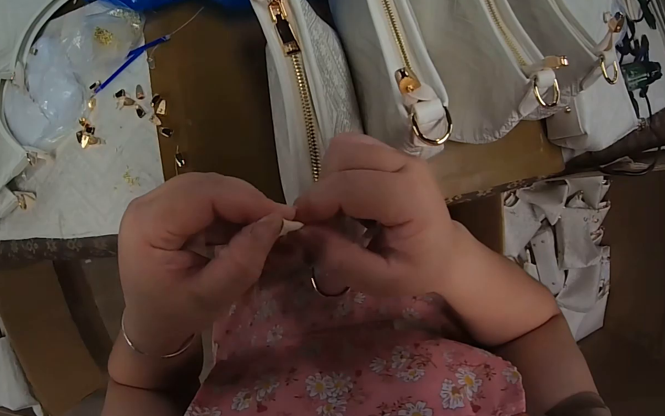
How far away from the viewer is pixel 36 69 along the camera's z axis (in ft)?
0.96

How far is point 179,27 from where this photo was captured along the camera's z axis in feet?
1.06

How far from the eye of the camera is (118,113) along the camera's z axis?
1.094ft

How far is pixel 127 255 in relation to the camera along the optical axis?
134 mm

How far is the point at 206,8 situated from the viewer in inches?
12.55

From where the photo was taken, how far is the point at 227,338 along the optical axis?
39.1 cm

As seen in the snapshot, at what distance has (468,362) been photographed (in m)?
0.21

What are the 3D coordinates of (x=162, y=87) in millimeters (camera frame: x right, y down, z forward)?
(-190, -136, 333)

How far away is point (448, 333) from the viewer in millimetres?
311

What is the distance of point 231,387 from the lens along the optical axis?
22.0 centimetres
